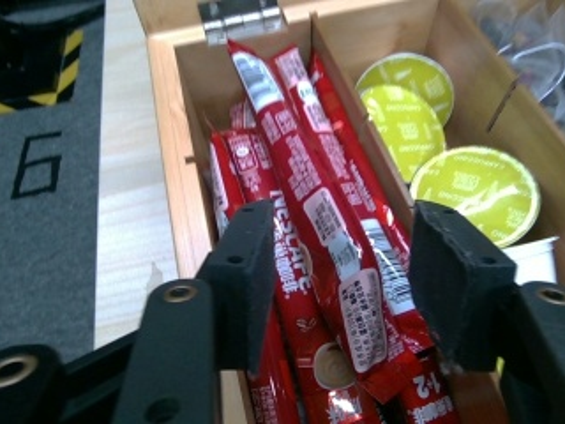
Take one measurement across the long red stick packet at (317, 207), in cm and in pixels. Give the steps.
Real size ≈ 13.4 cm
Endpoints: (256, 57), (393, 394)
Size in pixels = sqrt((393 - 256)^2 + (394 - 57)^2) = 364 px
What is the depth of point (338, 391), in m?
0.114
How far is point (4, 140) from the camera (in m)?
1.035
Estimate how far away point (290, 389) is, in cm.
11.5
